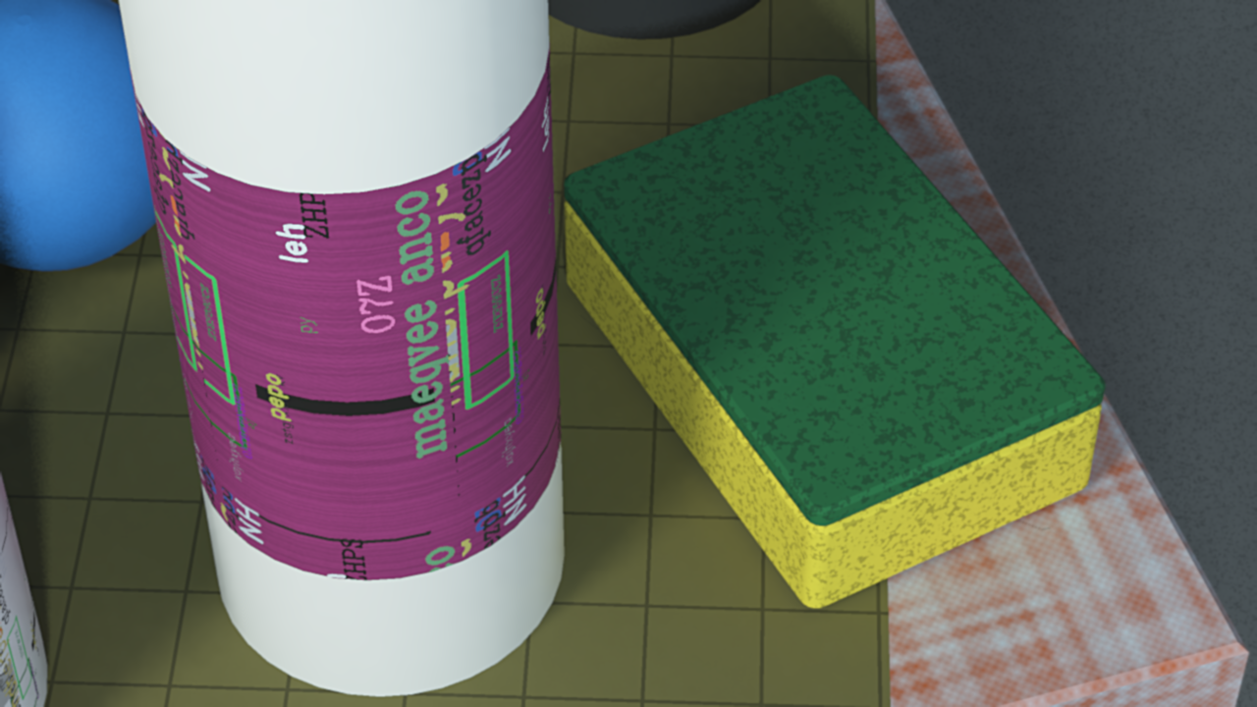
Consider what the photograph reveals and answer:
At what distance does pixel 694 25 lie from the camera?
30.25 inches

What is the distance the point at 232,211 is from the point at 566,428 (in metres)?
0.167

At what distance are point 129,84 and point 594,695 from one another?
0.176 meters

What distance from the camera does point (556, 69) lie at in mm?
762

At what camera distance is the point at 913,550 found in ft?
2.127

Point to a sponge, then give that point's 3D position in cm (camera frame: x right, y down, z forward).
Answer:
(830,338), at (4.4, -0.3, 65.3)

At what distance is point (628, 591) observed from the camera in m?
0.651

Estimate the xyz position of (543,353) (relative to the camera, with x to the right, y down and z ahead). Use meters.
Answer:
(-0.017, 0.000, 0.588)

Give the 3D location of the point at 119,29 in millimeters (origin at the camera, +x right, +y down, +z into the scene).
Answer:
(-116, -74, 684)

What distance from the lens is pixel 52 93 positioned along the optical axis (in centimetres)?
66.8

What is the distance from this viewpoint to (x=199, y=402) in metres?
0.588

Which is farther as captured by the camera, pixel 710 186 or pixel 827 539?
pixel 710 186

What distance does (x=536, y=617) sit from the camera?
0.642m

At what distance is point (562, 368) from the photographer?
2.277ft

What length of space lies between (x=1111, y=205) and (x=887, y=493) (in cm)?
101.2

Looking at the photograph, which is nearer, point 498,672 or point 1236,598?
point 498,672

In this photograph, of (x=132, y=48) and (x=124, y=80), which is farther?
(x=124, y=80)

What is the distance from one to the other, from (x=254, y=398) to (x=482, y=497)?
5.4 centimetres
